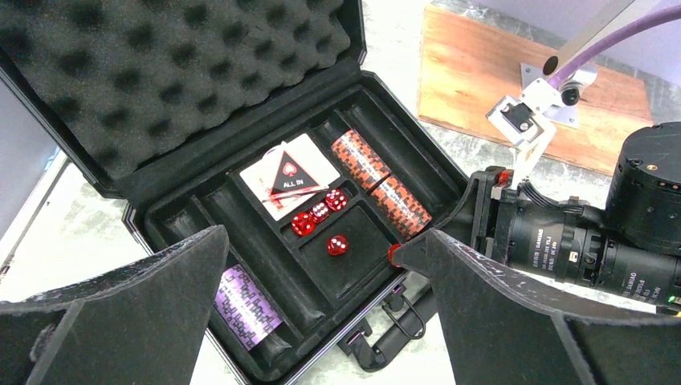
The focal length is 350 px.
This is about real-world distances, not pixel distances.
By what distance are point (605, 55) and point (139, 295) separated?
84.7 centimetres

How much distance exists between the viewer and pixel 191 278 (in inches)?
4.51

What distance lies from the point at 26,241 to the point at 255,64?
0.926 ft

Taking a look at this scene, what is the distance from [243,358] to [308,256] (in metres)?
0.116

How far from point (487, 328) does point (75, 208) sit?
1.290 ft

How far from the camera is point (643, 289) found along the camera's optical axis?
0.726 ft

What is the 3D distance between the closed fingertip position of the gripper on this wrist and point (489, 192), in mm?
161

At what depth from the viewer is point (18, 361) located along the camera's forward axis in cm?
5.6

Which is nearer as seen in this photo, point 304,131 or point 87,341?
point 87,341

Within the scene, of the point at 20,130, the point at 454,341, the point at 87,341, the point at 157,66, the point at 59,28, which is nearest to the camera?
the point at 87,341

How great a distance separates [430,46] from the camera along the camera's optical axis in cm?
52.5

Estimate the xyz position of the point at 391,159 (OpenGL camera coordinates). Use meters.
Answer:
(0.065, 0.045, -0.436)

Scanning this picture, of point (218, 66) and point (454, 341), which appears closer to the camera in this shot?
point (454, 341)

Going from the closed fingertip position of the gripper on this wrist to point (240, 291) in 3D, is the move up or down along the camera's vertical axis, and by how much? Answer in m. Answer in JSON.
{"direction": "down", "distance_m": 0.069}

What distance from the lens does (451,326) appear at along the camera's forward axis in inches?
4.55

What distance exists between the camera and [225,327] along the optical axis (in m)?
0.304

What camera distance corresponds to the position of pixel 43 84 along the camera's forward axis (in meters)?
0.245

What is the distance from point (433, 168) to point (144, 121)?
310mm

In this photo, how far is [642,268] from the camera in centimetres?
21.7

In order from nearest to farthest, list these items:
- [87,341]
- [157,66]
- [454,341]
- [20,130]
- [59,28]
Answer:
[87,341] < [454,341] < [59,28] < [157,66] < [20,130]

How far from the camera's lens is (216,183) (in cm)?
35.8

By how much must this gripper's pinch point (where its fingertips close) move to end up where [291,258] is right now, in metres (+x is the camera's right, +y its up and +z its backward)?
(-0.042, -0.048, -0.203)

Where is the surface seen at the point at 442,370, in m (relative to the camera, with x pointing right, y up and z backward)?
(0.112, -0.191, -0.373)

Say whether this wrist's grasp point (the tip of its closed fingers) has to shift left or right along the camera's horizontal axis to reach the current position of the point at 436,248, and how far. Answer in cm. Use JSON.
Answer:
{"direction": "right", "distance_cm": 4.4}

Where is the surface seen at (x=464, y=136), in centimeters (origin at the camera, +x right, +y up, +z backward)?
(18.0, 8.3, -49.7)

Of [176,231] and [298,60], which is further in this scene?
[298,60]

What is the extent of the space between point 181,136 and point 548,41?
649mm
